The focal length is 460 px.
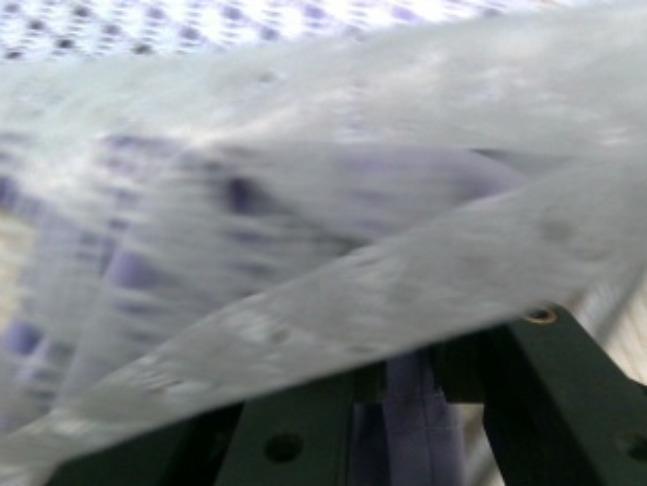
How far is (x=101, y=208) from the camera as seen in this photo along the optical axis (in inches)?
3.85

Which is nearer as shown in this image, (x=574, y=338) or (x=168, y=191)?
(x=574, y=338)

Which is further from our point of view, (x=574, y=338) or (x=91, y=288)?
(x=91, y=288)

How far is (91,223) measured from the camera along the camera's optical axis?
9.7cm

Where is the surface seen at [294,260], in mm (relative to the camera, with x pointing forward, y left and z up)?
(87, 5, -3)

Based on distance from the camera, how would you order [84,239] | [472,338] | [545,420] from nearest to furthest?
1. [545,420]
2. [472,338]
3. [84,239]

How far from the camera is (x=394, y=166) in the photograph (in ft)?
0.303

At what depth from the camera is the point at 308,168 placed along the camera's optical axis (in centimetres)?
9.4

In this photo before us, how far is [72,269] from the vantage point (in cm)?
9.6

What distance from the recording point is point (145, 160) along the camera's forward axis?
100 millimetres

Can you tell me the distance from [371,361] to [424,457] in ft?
0.088

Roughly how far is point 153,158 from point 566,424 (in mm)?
90

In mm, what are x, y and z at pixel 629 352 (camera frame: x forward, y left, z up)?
(115, -83, -30)

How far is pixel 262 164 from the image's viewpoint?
9.5 centimetres

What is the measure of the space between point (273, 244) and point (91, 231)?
0.125 ft

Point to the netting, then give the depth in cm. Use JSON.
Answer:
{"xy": [241, 193], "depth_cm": 9.4}

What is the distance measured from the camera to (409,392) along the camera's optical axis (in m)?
0.086

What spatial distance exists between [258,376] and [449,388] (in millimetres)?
34
